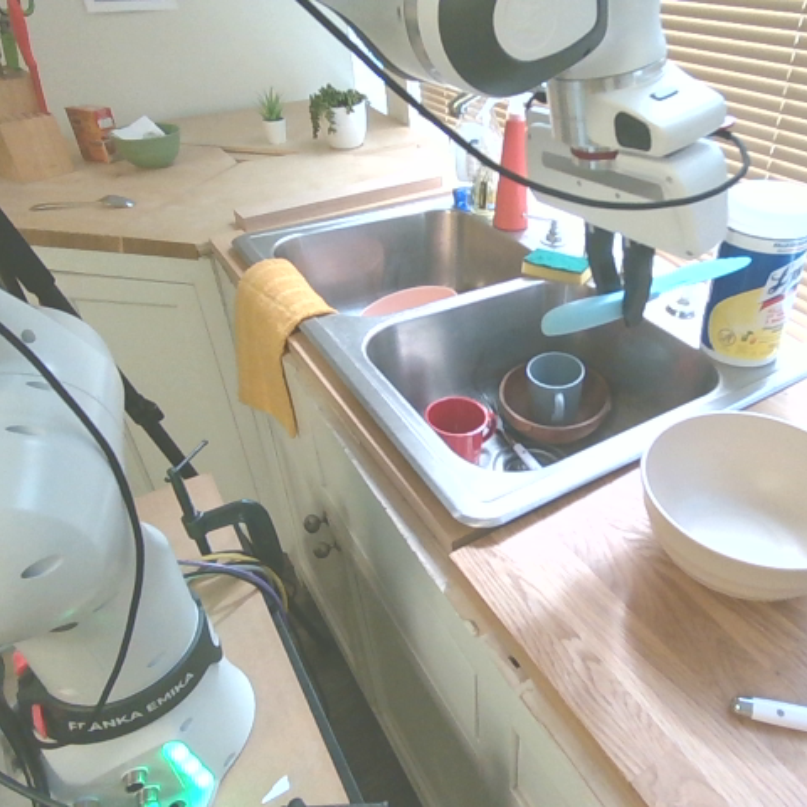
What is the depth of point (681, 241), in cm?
46.6
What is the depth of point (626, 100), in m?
0.43
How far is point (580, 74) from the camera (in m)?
0.44
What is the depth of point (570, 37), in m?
0.38
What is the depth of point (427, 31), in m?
0.38
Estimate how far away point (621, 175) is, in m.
0.49
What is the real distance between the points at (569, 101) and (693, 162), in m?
0.10
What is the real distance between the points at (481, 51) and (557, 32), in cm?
4.6
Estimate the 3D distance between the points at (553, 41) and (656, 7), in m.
0.09
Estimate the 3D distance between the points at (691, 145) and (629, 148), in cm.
4.1
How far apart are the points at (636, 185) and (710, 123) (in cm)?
7.0
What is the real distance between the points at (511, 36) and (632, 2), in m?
0.10
